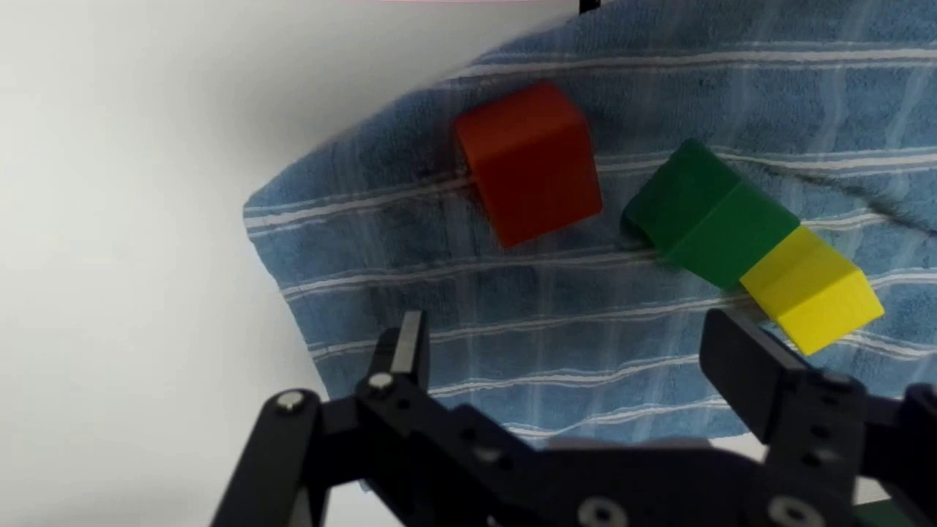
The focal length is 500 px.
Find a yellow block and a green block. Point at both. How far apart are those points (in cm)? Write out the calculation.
Yellow block: at (812, 288), depth ≈ 28.7 cm
Green block: at (713, 211), depth ≈ 23.8 cm
Difference across the image ≈ 9.0 cm
Depth difference = 28.7 - 23.8 = 4.9 cm
Total distance = √(difference across the image² + depth difference²) = √(9.0² + 4.9²) = 10.2 cm
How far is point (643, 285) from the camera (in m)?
0.327
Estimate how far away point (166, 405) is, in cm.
34.8
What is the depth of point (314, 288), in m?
0.293
